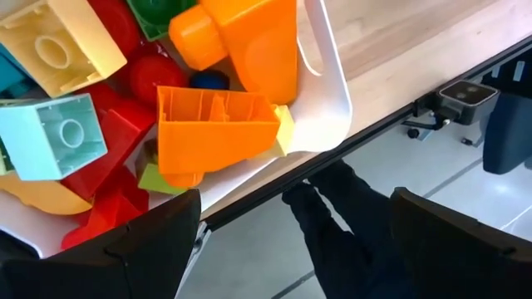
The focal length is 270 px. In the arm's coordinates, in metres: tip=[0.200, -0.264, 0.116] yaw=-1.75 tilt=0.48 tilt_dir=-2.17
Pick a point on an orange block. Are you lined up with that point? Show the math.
Orange block: pixel (219, 124)
Spot straight below the gripper: (247, 144)
Gap right in the picture ≈ -0.014 m
Gap up in the picture ≈ 0.017 m
Picture right, in the arm's axes = (cos(yaw), sin(yaw)) = (cos(-1.75), sin(-1.75)) = (-0.178, -0.984)
Picture up, in the arm's axes = (-sin(yaw), cos(yaw)) = (0.984, -0.178)
Move = gap right × picture right + gap up × picture up = -0.014 × (-0.178, -0.984) + 0.017 × (0.984, -0.178) = (0.019, 0.011) m
Target = tip + move = (0.200, -0.264) + (0.019, 0.011) = (0.219, -0.253) m
Length of the move = √(0.019² + 0.011²) = 0.022 m
Lined up (within 0.02 m)? 0.022 ≥ 0.02, so no
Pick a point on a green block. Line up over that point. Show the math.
Green block: pixel (154, 22)
Spot straight below the gripper: (247, 144)
Gap right in the picture ≈ -0.032 m
Gap up in the picture ≈ 0.061 m
Picture right, in the arm's axes = (cos(yaw), sin(yaw)) = (cos(-1.75), sin(-1.75)) = (-0.178, -0.984)
Picture up, in the arm's axes = (-sin(yaw), cos(yaw)) = (0.984, -0.178)
Move = gap right × picture right + gap up × picture up = -0.032 × (-0.178, -0.984) + 0.061 × (0.984, -0.178) = (0.066, 0.021) m
Target = tip + move = (0.200, -0.264) + (0.066, 0.021) = (0.266, -0.243) m
Length of the move = √(0.066² + 0.021²) = 0.069 m
Lined up before moving (within 0.02 m)? 0.069 ≥ 0.02, so no
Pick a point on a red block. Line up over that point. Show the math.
Red block: pixel (128, 121)
Spot straight below the gripper: (247, 144)
Gap right in the picture ≈ -0.056 m
Gap up in the picture ≈ 0.016 m
Picture right, in the arm's axes = (cos(yaw), sin(yaw)) = (cos(-1.75), sin(-1.75)) = (-0.178, -0.984)
Picture up, in the arm's axes = (-sin(yaw), cos(yaw)) = (0.984, -0.178)
Move = gap right × picture right + gap up × picture up = -0.056 × (-0.178, -0.984) + 0.016 × (0.984, -0.178) = (0.026, 0.052) m
Target = tip + move = (0.200, -0.264) + (0.026, 0.052) = (0.226, -0.212) m
Length of the move = √(0.026² + 0.052²) = 0.058 m
Lined up before moving (within 0.02 m)? 0.058 ≥ 0.02, so no
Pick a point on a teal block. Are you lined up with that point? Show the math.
Teal block: pixel (51, 132)
Spot straight below the gripper: (247, 144)
Gap right in the picture ≈ -0.085 m
Gap up in the picture ≈ 0.023 m
Picture right, in the arm's axes = (cos(yaw), sin(yaw)) = (cos(-1.75), sin(-1.75)) = (-0.178, -0.984)
Picture up, in the arm's axes = (-sin(yaw), cos(yaw)) = (0.984, -0.178)
Move = gap right × picture right + gap up × picture up = -0.085 × (-0.178, -0.984) + 0.023 × (0.984, -0.178) = (0.038, 0.080) m
Target = tip + move = (0.200, -0.264) + (0.038, 0.080) = (0.238, -0.184) m
Length of the move = √(0.038² + 0.080²) = 0.089 m
Lined up (within 0.02 m)? 0.089 ≥ 0.02, so no
